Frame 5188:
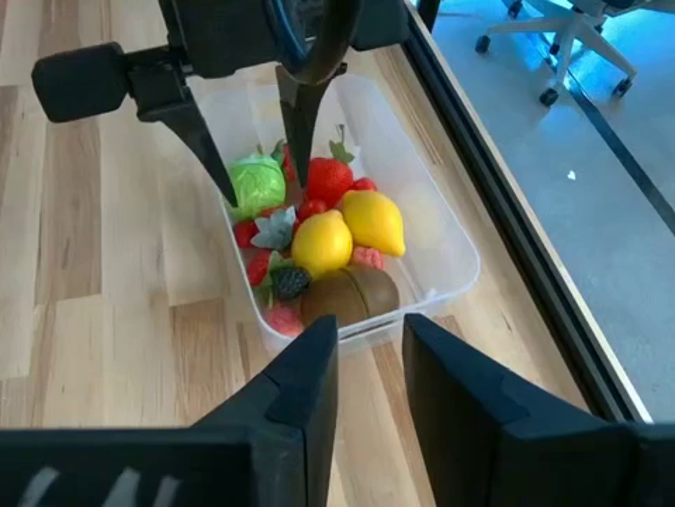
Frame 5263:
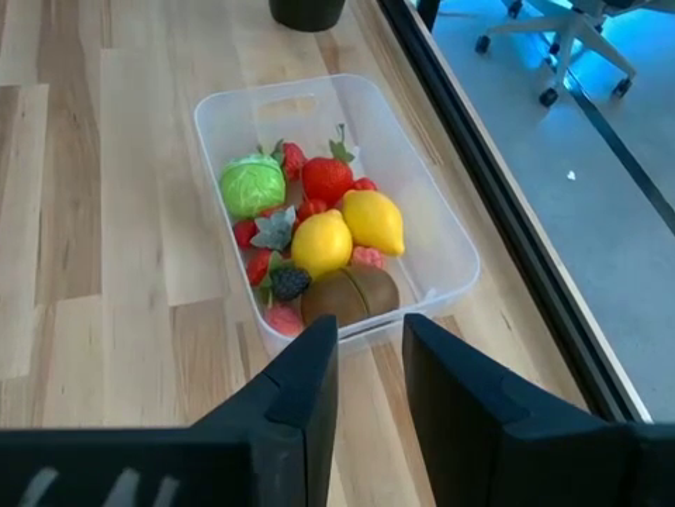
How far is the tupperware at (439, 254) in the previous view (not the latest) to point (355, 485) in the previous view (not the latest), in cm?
about 16.7 centimeters
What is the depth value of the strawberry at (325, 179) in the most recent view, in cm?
about 35.4 centimeters
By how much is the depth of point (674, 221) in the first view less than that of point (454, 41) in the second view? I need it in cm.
38.3 centimeters
